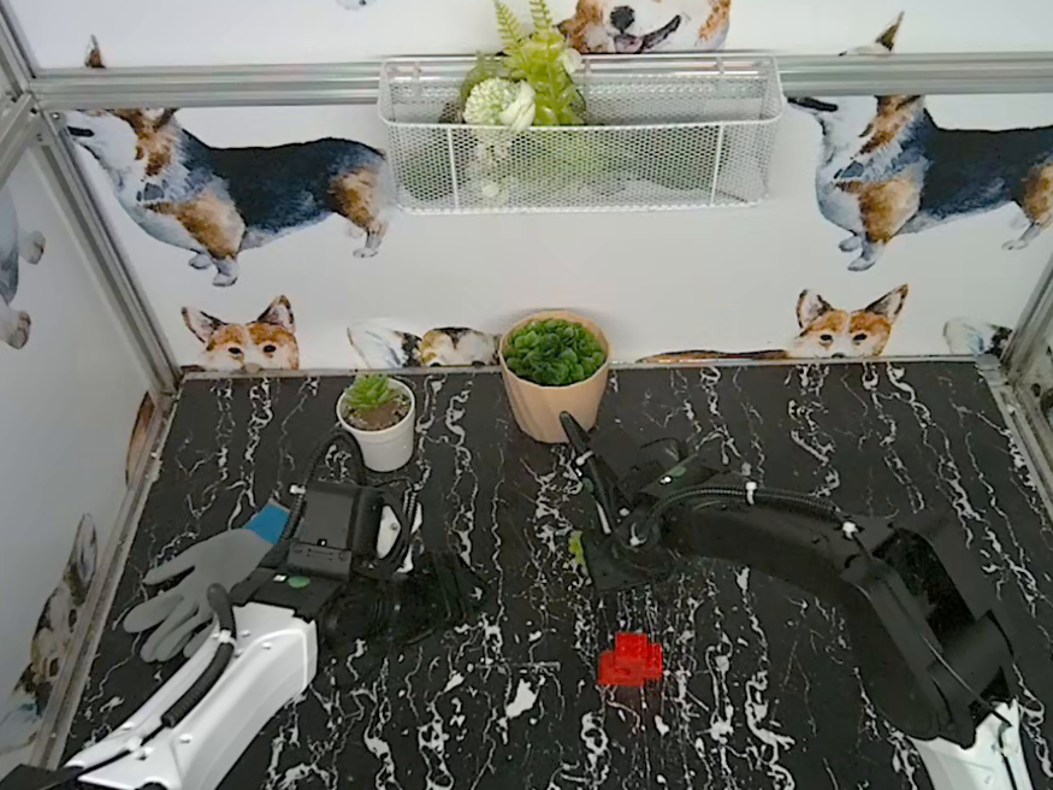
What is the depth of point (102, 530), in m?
1.100
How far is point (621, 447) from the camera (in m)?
0.833
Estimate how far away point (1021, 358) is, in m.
1.254
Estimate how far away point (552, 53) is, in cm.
83.6
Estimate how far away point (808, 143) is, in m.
1.022
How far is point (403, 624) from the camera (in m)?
0.766
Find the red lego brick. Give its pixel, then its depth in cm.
(634, 660), 91.2 cm
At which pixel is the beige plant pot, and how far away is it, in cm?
(554, 363), 109.2 cm
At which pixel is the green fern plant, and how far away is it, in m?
(532, 78), 0.844 m
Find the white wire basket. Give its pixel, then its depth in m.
(466, 133), 0.860 m
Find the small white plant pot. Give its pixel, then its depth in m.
(380, 410), 1.093 m
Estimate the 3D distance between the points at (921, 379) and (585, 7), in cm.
67.2
